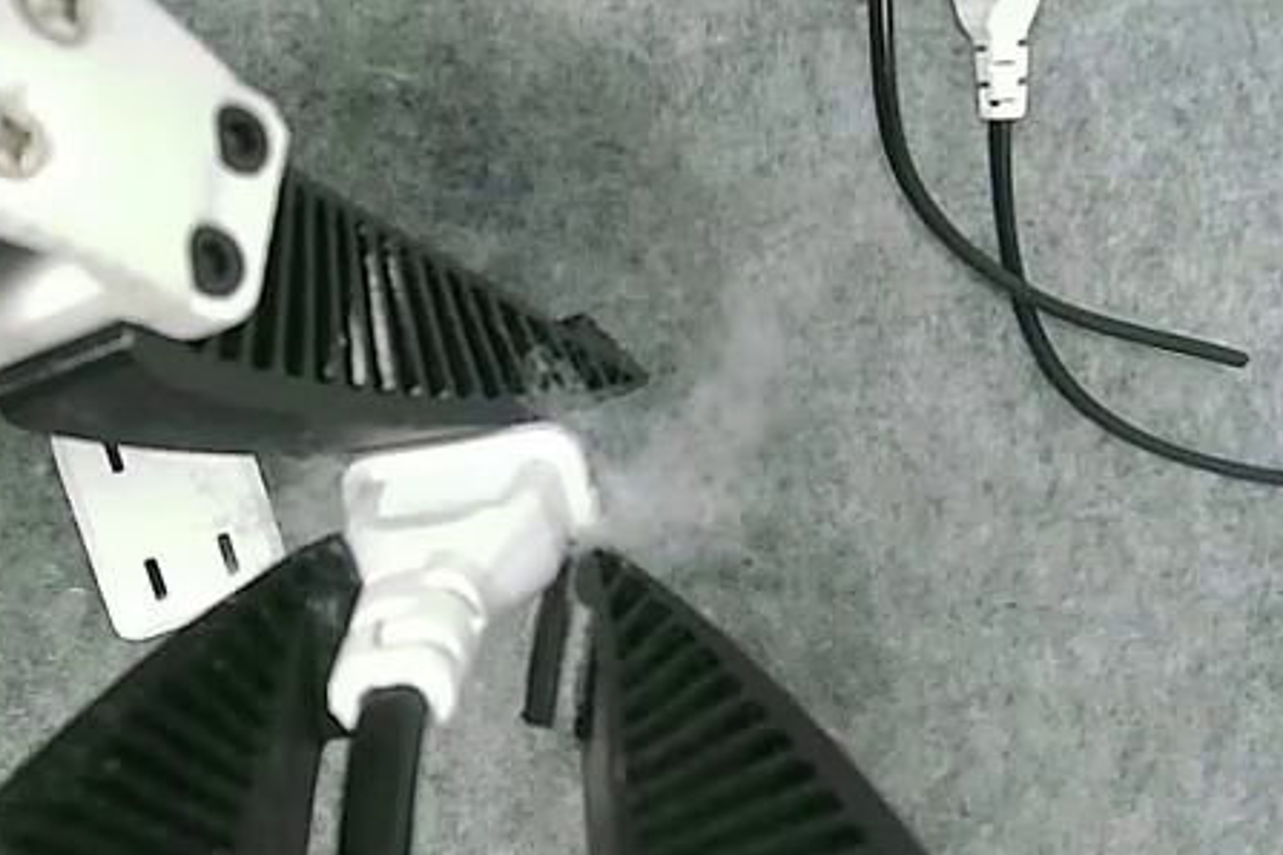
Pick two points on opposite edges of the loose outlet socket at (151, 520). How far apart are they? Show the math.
Physical size ≈ 3.2 cm
Endpoints: (84, 543), (264, 483)
Size in pixels = sqrt((264 - 84)^2 + (543 - 483)^2) = 190 px
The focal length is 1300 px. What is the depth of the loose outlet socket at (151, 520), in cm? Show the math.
Depth = focal length * physical size / size in pixels = 1300 * 3.2 / 190 = 21.9 cm
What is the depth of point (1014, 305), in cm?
27.9
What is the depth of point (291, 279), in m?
0.134
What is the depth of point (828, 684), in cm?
27.0
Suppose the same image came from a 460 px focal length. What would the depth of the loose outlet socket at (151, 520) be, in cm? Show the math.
Depth = focal length * physical size / size in pixels = 460 * 3.2 / 190 = 7.7 cm
